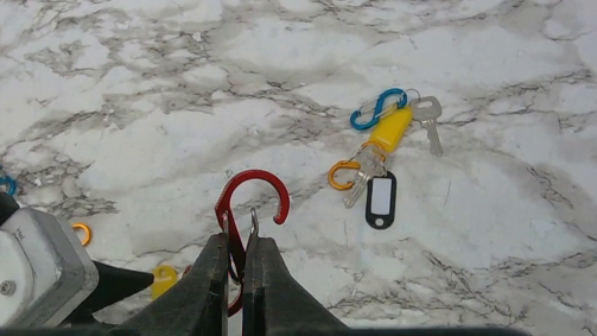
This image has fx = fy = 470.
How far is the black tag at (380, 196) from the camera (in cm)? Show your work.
Physical size: about 4.1 cm
Opposite edges: (379, 228), (382, 177)
Apparent size = sqrt((382 - 379)^2 + (228 - 177)^2) = 51 px
Depth = focal length * physical size / apparent size = 470 * 4.1 / 51 = 37.8 cm
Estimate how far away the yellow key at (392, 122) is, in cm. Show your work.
Physical size: about 3.7 cm
Opposite edges: (380, 146), (401, 108)
Apparent size = sqrt((401 - 380)^2 + (146 - 108)^2) = 43 px
Depth = focal length * physical size / apparent size = 470 * 3.7 / 43 = 40.4 cm
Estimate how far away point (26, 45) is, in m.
0.498
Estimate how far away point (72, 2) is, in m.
0.507
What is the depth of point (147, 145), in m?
0.426
